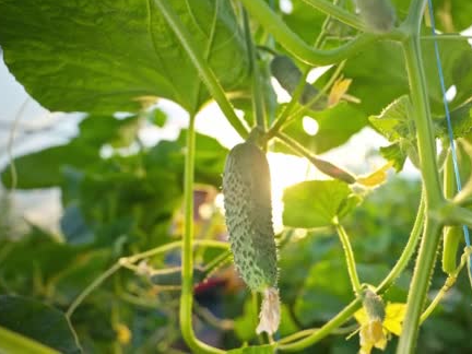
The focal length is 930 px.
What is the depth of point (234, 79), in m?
0.550
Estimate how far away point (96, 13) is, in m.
0.493
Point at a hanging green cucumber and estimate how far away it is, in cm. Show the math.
Pixel: (252, 226)
Edge pixels: (242, 143), (270, 333)
Apparent size = √((270 - 242)² + (333 - 143)²) = 192 px
True size ≈ 9.0 cm
Depth = focal length × true size / apparent size = 930 × 9.0 / 192 = 43.6 cm
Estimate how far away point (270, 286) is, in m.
0.428
